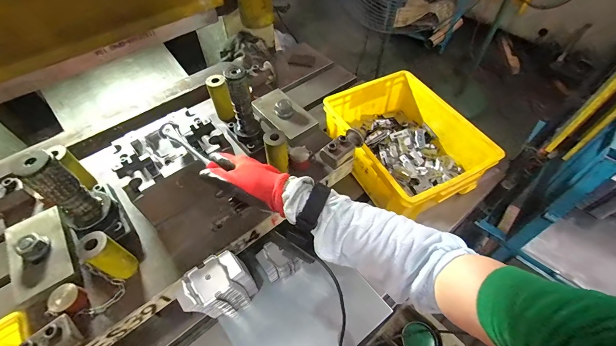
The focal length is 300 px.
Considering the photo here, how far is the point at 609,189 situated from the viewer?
0.921m

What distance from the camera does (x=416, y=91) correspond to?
0.774m

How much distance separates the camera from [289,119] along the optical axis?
669 millimetres

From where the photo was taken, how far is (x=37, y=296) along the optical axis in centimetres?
45.0

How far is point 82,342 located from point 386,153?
0.668m

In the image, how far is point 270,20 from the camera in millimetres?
348

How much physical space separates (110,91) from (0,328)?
0.829 metres

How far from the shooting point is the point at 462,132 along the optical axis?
692mm

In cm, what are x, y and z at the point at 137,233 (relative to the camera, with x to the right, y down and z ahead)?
(-30.0, 10.6, 52.5)

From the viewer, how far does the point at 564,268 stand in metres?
0.897

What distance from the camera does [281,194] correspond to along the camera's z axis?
38.0 cm

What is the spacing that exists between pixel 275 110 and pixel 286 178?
30.1cm

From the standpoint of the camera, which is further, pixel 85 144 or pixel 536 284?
pixel 85 144

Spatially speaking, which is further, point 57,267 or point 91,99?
point 91,99

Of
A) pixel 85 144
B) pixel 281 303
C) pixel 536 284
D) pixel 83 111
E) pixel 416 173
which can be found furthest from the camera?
pixel 83 111

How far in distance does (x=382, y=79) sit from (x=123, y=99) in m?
0.870

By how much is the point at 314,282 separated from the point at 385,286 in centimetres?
24.6

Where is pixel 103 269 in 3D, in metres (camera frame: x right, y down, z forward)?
(-0.307, 0.145, 0.449)

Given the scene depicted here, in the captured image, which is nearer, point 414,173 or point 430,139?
point 414,173

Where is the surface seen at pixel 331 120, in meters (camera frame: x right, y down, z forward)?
(0.058, -0.130, 0.733)

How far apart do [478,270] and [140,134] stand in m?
0.543

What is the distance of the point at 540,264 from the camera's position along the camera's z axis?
2.970 feet

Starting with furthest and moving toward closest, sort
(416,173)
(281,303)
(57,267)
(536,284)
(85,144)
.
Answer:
1. (85,144)
2. (416,173)
3. (281,303)
4. (57,267)
5. (536,284)
